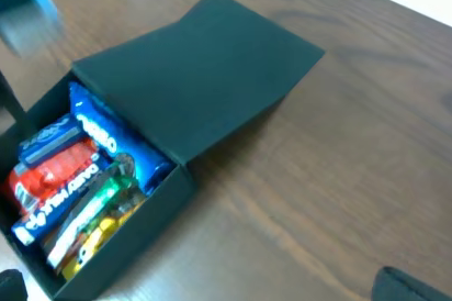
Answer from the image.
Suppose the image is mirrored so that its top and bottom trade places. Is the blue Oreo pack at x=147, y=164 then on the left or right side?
Left
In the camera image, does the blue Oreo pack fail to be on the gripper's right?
Yes
